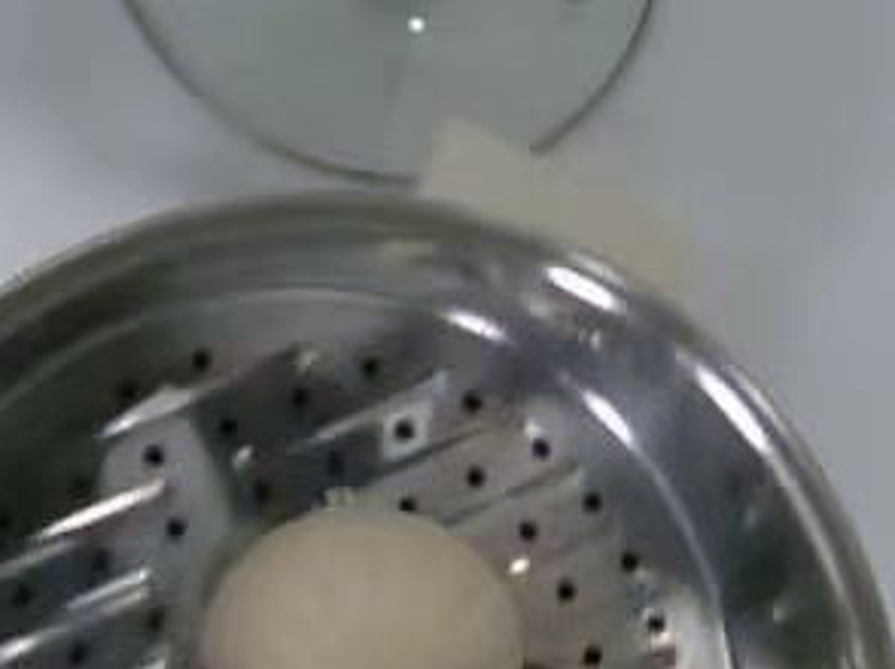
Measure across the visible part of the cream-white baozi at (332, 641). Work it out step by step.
Actual size ≈ 7.3 cm
Endpoints: (199, 645), (521, 636)
Size in the image = √((521 - 199)² + (645 - 636)²) = 322 px
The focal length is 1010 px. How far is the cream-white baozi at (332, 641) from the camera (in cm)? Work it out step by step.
Distance = focal length × actual size / size in the image = 1010 × 7.3 / 322 = 22.9 cm
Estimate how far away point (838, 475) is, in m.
0.51
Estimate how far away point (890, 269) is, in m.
0.52
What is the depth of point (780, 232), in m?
0.52
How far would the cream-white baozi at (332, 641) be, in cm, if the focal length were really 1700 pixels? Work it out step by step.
Distance = focal length × actual size / size in the image = 1700 × 7.3 / 322 = 38.5 cm
